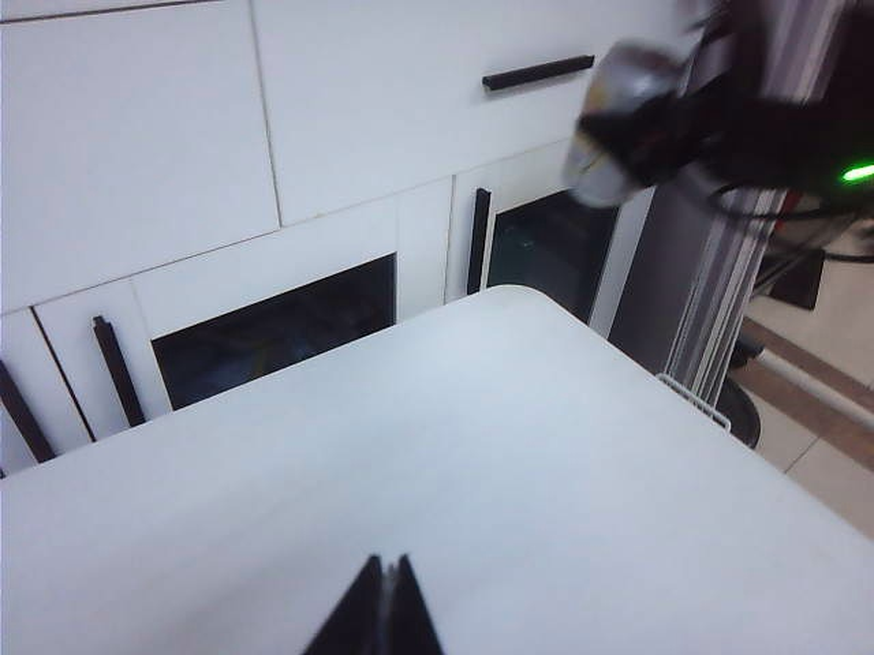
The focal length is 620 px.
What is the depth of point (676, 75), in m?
0.403
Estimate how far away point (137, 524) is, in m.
0.455
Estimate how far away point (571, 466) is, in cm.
52.2
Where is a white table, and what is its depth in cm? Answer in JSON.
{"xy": [478, 452], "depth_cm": 52.5}
